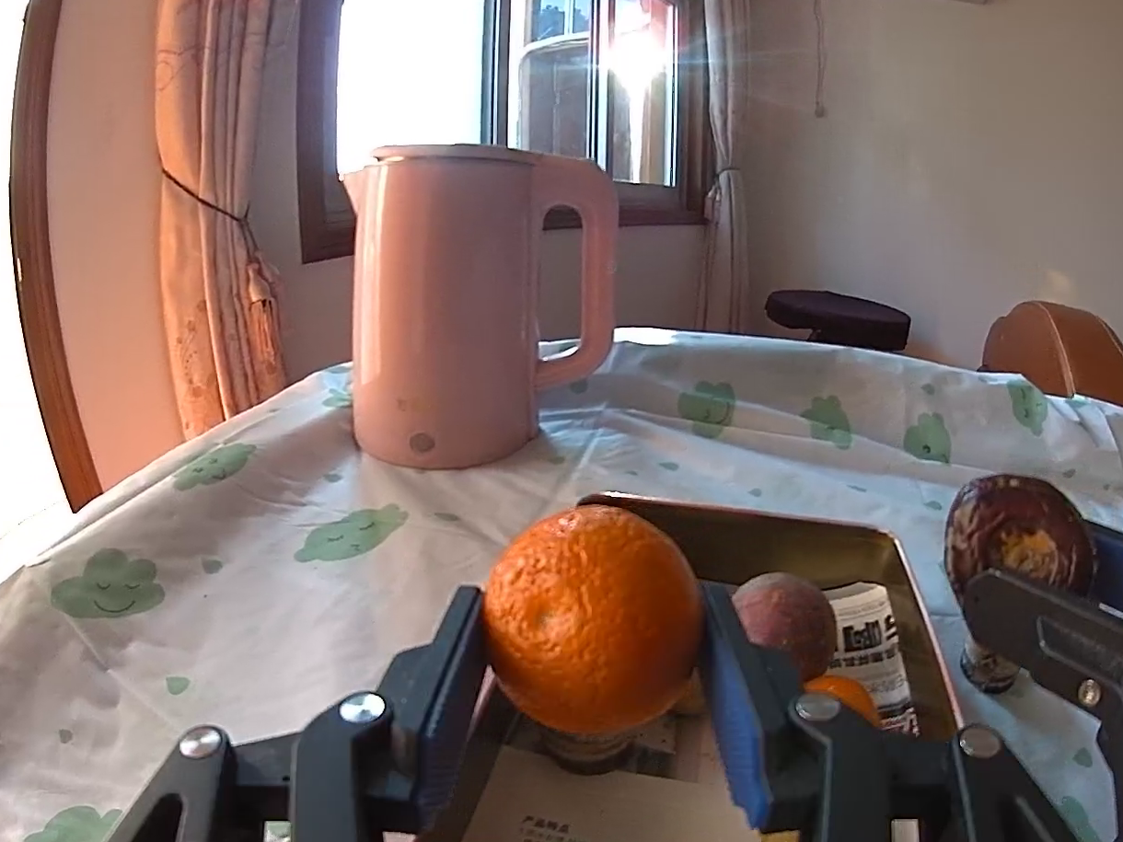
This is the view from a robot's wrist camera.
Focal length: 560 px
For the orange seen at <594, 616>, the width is 0.042 m.
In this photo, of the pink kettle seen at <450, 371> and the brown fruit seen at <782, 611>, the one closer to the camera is the brown fruit.
